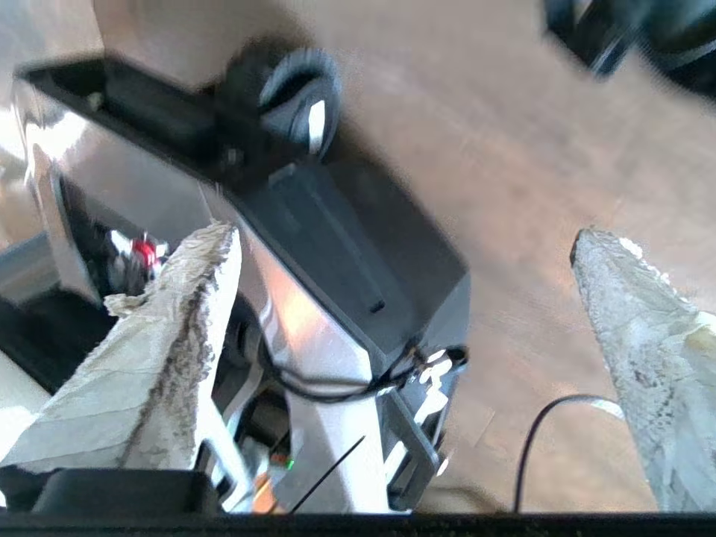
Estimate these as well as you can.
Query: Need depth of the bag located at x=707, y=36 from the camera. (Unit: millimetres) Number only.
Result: 189
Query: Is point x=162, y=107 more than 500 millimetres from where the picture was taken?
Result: No
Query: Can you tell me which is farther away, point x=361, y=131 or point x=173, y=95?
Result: point x=361, y=131
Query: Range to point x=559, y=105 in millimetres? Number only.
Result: 393
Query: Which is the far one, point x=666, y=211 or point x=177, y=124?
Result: point x=666, y=211
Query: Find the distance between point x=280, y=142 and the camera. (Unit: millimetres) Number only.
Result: 347
